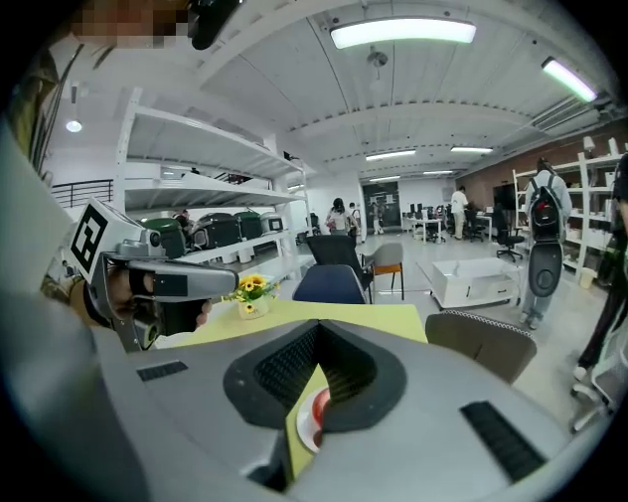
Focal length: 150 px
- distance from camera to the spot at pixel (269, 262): 2.16 metres
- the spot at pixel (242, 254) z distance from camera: 3.89 metres
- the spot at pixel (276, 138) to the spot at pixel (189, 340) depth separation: 1.79 metres
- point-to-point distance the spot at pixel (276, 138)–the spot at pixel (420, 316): 3.38 metres
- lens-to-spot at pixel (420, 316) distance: 1.39 metres
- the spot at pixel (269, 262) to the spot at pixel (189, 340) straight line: 1.74 metres
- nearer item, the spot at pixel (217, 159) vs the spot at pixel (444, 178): the spot at pixel (217, 159)
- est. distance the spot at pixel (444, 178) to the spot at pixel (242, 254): 7.28 metres
